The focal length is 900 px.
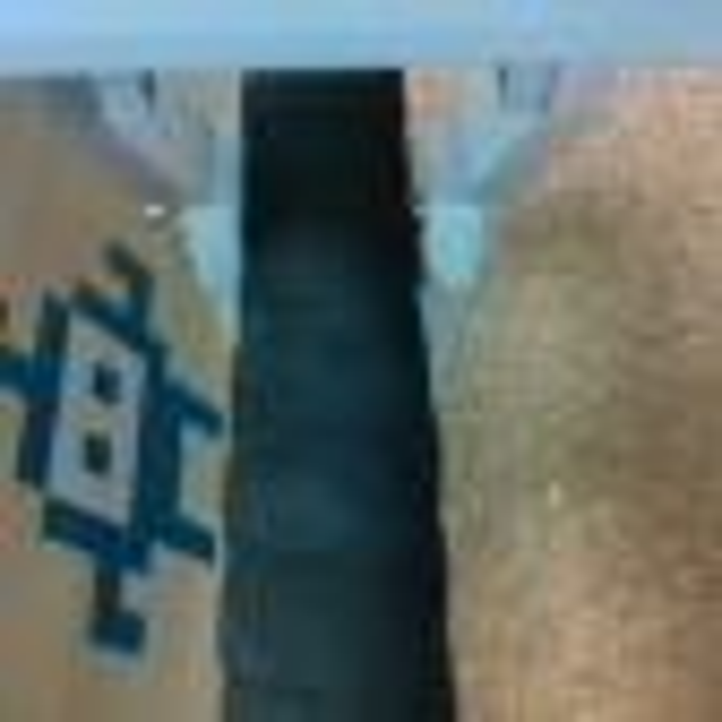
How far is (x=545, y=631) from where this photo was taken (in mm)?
251

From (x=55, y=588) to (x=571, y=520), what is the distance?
0.525 feet

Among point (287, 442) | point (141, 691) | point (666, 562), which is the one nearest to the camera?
point (287, 442)

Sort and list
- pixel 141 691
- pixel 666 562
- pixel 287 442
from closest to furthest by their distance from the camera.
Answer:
pixel 287 442, pixel 141 691, pixel 666 562

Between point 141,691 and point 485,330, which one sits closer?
point 141,691

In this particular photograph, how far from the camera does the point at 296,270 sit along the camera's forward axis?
0.144 meters

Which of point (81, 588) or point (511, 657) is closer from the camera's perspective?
point (81, 588)

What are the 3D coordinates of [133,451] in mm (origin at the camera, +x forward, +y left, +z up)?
(167, 44, -17)

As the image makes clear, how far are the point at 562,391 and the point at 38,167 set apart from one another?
0.572ft

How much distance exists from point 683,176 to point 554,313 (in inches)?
2.39

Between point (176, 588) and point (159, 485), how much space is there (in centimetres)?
2.0

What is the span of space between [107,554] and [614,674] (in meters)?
0.146

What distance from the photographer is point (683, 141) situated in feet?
0.981

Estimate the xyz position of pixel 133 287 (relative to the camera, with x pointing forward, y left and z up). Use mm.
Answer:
(176, 46, 14)

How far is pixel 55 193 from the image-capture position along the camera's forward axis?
160 millimetres

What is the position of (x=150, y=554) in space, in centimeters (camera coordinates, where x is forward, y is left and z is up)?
(16.7, 4.0, -3.5)

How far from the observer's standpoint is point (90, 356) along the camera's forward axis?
0.161m

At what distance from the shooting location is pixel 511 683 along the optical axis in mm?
248

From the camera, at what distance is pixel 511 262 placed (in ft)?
1.005

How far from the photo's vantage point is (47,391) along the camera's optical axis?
149 mm

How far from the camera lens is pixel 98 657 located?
15.0 cm

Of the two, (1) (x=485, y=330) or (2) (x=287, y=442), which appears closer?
(2) (x=287, y=442)

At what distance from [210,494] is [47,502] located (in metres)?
0.046
